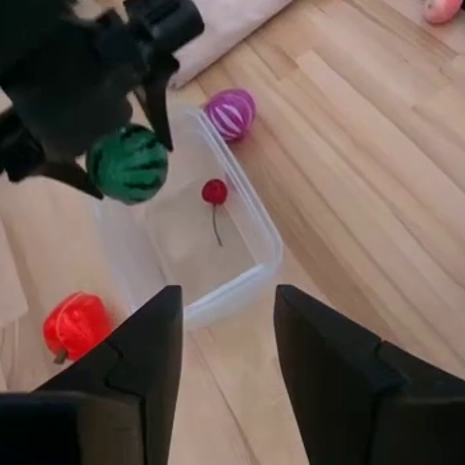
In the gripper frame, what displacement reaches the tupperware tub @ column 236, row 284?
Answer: 1.0 inches to the right; 4.8 inches down; 9.5 inches forward.
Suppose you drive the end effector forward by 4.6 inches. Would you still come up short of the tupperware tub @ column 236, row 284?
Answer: Yes.
